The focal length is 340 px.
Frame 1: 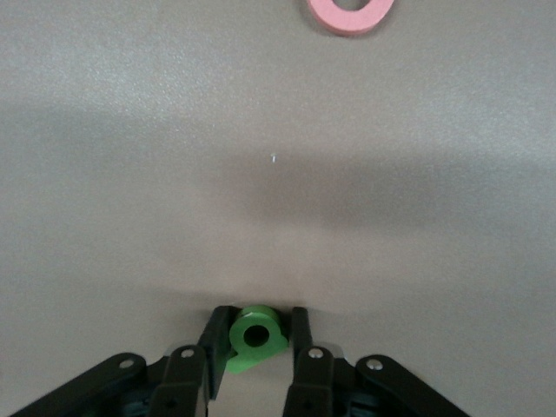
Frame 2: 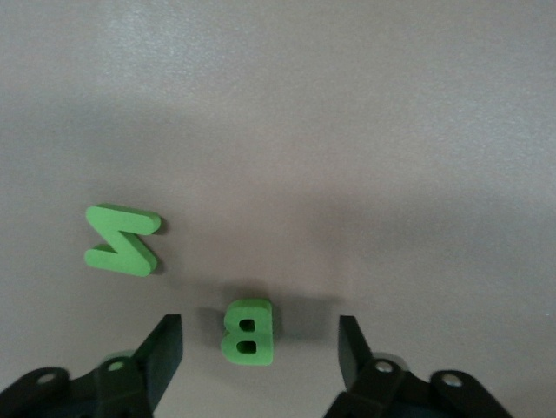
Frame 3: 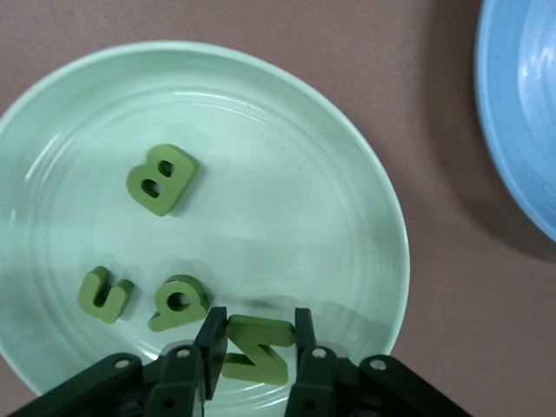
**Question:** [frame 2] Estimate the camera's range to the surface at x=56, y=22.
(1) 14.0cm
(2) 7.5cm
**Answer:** 1

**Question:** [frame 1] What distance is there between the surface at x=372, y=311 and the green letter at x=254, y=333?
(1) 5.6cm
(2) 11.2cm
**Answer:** 1

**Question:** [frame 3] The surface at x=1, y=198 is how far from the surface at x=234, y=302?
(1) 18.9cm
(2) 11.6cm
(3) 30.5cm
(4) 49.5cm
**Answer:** 2

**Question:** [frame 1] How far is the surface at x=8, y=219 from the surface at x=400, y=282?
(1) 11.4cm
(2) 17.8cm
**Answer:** 2

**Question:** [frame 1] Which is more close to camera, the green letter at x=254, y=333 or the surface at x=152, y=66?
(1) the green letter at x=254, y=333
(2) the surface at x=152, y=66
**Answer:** 2

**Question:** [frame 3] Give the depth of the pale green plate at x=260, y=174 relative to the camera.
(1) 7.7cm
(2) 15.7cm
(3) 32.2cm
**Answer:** 2

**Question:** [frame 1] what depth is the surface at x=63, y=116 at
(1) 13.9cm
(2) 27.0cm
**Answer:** 1

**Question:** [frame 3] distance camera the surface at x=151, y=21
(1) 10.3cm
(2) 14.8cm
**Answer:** 2

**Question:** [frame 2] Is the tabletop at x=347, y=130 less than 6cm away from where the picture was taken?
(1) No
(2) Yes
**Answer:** 1

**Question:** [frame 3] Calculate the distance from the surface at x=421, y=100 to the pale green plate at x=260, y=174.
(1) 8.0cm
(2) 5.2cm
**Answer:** 1

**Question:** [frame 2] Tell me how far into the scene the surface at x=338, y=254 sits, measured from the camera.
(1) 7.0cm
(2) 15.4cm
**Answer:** 2

